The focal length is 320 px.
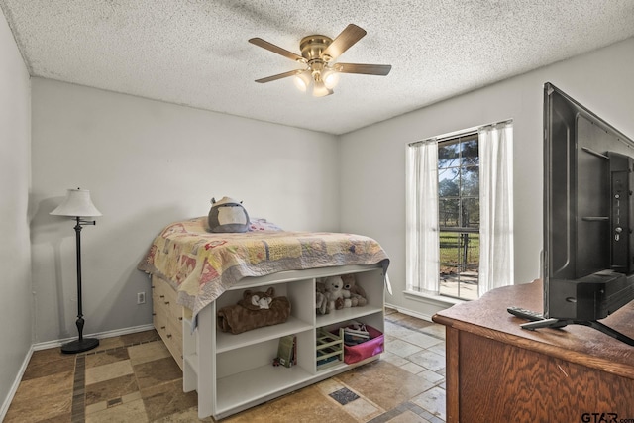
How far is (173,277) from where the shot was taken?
2400 millimetres

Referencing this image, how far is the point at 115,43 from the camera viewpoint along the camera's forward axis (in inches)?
93.2

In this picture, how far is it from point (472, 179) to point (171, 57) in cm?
306

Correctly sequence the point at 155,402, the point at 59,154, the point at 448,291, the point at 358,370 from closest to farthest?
the point at 155,402, the point at 358,370, the point at 59,154, the point at 448,291

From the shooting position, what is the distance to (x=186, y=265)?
220cm

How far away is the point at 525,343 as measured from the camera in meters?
0.80

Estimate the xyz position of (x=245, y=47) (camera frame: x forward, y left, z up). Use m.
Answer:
(2.41, 0.53, 1.22)

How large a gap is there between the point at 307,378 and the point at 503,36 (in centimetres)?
272

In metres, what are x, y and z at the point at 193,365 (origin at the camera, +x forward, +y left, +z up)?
(2.00, 0.76, -0.94)

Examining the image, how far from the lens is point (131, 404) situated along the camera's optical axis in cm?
202

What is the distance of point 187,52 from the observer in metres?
2.49

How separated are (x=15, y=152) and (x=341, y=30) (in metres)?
2.43

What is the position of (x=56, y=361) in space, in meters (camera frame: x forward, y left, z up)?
(2.61, 2.09, -1.20)

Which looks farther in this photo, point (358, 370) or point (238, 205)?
point (238, 205)

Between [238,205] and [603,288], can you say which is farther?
[238,205]

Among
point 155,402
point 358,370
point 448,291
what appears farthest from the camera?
point 448,291

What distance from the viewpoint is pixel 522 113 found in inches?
112

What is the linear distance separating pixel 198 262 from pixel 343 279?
1258mm

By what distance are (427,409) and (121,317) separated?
114 inches

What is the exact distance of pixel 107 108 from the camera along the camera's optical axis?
10.5 ft

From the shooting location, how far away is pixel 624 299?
0.92m

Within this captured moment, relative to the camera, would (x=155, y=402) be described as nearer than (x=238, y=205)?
Yes

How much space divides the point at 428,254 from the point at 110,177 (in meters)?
3.43
